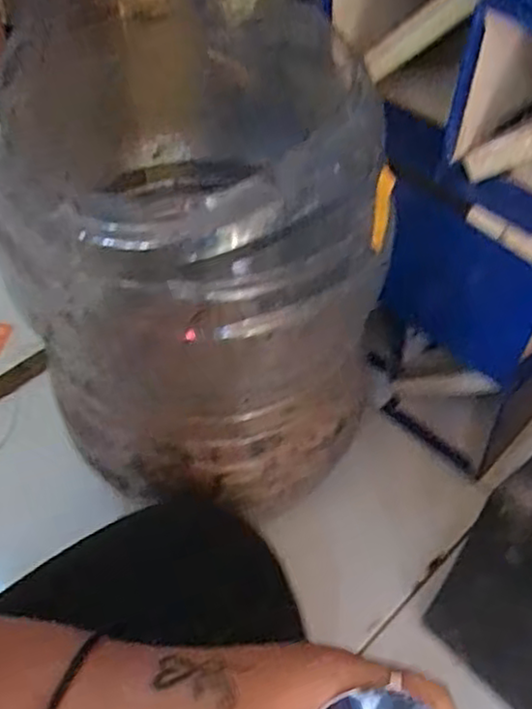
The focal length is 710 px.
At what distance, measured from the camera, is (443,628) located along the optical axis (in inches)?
19.86

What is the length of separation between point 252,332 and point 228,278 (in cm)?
3.5

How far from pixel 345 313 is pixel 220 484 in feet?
0.50

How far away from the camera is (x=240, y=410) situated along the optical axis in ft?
1.44

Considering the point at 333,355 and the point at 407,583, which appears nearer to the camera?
the point at 333,355

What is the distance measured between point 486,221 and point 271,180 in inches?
7.70

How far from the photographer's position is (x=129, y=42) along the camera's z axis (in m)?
0.49

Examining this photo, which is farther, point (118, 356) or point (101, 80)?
point (101, 80)

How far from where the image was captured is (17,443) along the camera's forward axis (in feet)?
2.12

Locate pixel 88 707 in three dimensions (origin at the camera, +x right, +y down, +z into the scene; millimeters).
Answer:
(-61, 123, 239)

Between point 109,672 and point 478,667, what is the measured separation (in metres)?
0.35

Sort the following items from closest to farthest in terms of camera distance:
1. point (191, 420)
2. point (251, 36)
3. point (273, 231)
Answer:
point (273, 231) → point (191, 420) → point (251, 36)

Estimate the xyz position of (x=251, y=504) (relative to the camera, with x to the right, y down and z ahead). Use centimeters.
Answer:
(-1.0, 10.9, 50.4)

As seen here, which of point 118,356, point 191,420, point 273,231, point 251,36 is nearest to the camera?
point 273,231

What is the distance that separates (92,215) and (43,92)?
8.07 inches

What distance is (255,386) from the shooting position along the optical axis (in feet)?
1.39

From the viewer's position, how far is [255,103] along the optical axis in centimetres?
54.0

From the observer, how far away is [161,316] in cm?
37.0

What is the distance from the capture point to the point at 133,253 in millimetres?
351

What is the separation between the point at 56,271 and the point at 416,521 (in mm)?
370

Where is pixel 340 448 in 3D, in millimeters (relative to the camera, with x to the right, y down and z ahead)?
(59, 73, 535)

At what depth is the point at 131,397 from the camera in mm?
429

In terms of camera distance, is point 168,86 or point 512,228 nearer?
point 512,228
